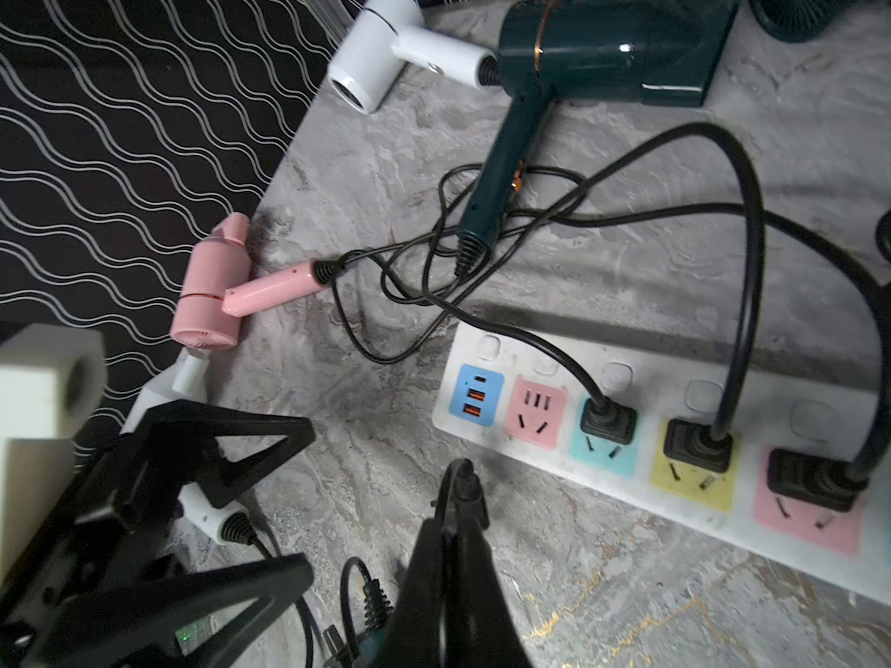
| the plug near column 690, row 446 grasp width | 0.020 m |
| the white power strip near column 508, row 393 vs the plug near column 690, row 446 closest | The plug |
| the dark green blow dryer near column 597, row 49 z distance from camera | 0.268 m |
